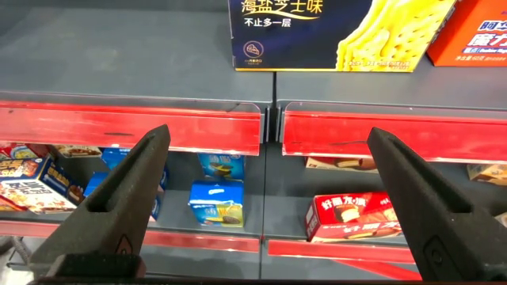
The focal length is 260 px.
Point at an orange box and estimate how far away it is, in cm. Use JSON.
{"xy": [469, 44], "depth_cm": 21.8}
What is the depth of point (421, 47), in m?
0.21
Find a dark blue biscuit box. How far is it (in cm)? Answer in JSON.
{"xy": [215, 201], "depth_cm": 47.1}
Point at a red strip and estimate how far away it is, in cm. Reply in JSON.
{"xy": [375, 253], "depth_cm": 53.6}
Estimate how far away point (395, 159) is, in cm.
10.1
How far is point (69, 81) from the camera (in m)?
0.24
